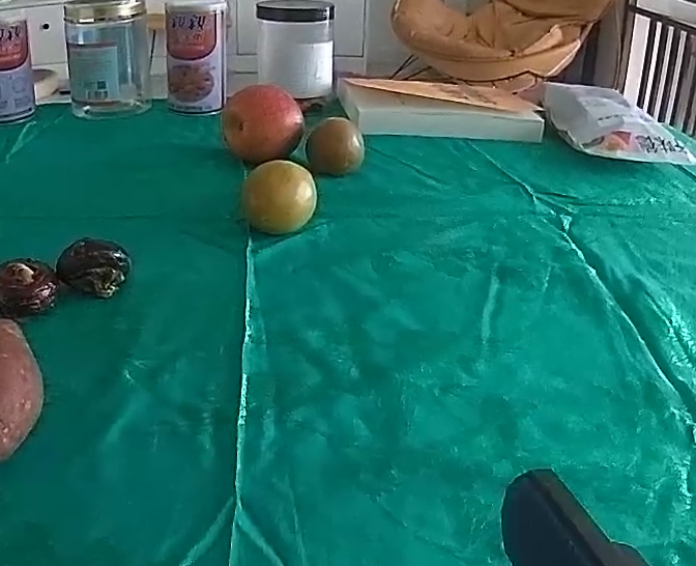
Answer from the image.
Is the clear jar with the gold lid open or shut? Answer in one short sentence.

The clear jar is shut.

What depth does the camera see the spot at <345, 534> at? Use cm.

Approximately 23 centimetres.

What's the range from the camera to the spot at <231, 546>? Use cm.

Approximately 22 centimetres.

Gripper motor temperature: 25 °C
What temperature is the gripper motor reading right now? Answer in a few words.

25 °C

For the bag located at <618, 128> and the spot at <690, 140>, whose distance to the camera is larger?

The spot at <690, 140>.

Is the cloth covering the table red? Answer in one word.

No

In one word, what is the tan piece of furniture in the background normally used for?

Sitting

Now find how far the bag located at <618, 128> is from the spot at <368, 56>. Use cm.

Approximately 259 centimetres.

